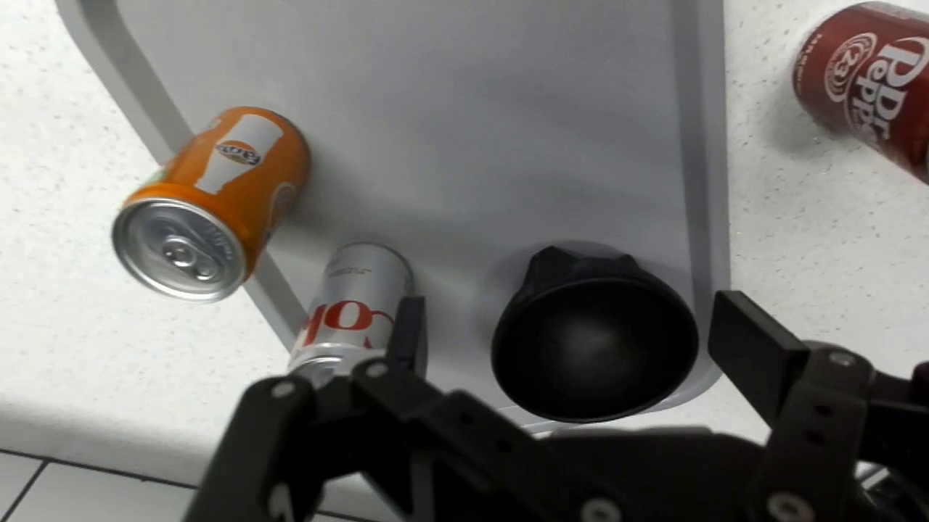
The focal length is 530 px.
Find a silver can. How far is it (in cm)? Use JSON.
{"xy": [366, 285], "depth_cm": 30.5}
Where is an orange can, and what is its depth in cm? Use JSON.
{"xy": [198, 220], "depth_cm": 21.5}
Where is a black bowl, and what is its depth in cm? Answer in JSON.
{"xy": [595, 336], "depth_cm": 36.2}
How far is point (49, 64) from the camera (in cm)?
28.3
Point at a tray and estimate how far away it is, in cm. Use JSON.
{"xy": [511, 122], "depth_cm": 29.8}
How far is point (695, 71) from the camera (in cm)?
26.9
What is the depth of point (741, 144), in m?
0.308
